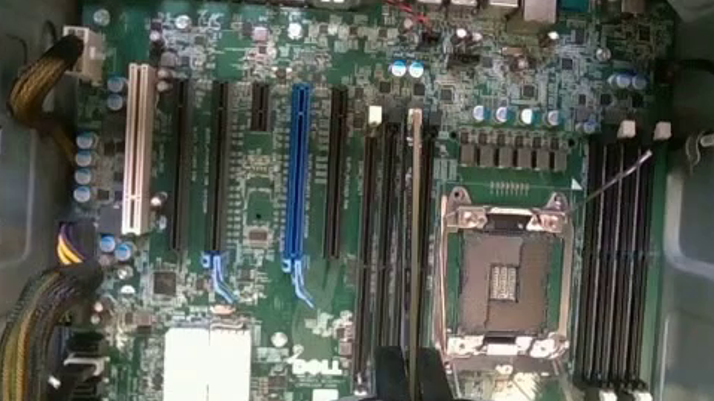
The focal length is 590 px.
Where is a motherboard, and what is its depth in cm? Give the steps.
Pixel: (312, 187)
Edge pixels: (96, 229), (591, 216)
Span in pixels = sqrt((591 - 96)**2 + (229 - 216)**2) = 495 px
Real span ~ 26.5 cm
Depth = focal length * real span / span in pixels = 590 * 26.5 / 495 = 31.6 cm
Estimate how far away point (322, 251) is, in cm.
31.5
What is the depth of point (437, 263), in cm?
31.8
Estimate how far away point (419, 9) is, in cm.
31.2
